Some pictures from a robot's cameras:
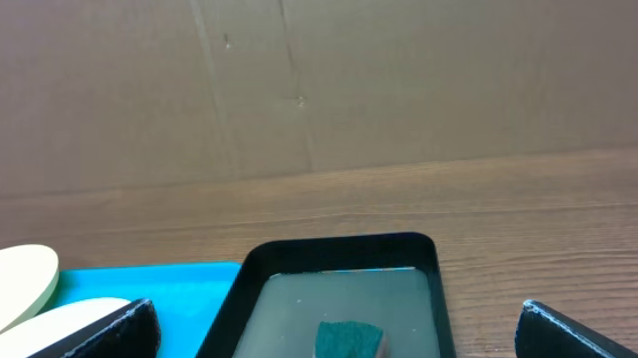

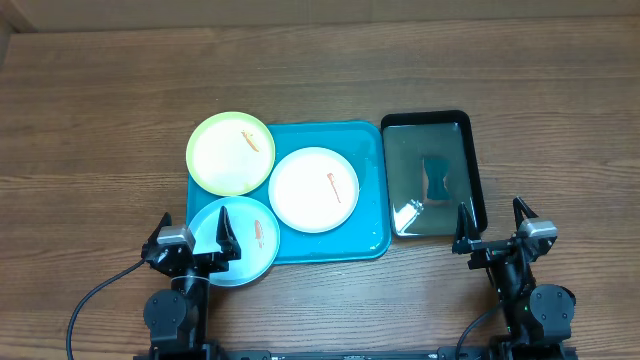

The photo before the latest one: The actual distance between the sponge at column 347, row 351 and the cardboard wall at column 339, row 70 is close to 42.8 cm.
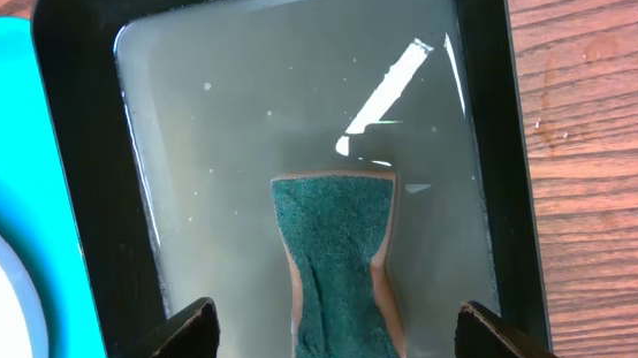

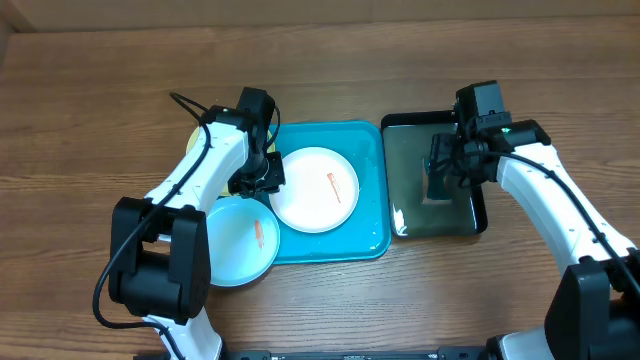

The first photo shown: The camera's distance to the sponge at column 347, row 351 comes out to 27.0 cm.
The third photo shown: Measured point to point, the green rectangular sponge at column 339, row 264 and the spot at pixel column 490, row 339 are 9.1 cm apart.
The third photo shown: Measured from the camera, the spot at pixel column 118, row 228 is 18.2 cm away.
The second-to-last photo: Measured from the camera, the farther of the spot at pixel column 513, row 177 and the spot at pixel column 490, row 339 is the spot at pixel column 513, row 177.
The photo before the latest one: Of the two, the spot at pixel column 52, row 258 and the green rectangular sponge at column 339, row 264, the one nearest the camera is the green rectangular sponge at column 339, row 264.
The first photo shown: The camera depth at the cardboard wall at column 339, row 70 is 58.1 cm.
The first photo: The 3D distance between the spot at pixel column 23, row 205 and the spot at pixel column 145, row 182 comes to 26.3 cm.
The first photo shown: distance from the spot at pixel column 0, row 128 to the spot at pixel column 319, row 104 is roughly 62.6 cm
